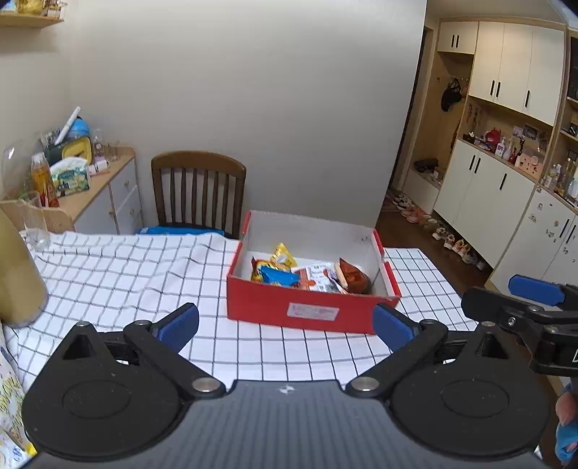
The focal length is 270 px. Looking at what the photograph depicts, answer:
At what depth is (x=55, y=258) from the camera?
19.06 inches

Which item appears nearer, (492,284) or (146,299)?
(146,299)

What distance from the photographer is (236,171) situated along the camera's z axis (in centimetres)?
109.0

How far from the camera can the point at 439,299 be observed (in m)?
0.570

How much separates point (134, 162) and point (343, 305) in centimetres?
112.4

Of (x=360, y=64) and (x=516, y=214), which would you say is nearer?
(x=360, y=64)

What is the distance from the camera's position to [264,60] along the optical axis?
948 millimetres

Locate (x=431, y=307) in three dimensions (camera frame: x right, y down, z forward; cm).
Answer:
(33.7, 15.5, 54.5)

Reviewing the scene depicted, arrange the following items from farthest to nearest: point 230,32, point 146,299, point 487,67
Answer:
point 487,67 → point 230,32 → point 146,299

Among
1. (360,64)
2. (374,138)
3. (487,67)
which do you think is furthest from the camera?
(487,67)

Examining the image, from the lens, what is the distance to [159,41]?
0.802 m

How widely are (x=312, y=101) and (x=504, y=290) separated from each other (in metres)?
2.004

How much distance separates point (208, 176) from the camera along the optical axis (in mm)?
1182

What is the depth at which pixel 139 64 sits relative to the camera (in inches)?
33.07

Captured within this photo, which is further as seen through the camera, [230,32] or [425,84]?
[425,84]

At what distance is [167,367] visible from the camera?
65 millimetres

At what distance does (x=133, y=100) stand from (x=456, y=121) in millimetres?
3052

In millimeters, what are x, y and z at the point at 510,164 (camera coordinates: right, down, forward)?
(1902, -644, 1624)

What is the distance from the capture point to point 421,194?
2.716 meters

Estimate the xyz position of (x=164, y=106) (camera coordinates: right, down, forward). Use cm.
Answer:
(-52.4, -57.8, 97.9)

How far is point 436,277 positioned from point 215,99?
105.9cm

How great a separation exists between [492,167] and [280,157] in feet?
6.048

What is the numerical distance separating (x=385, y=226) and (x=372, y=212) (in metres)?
1.141
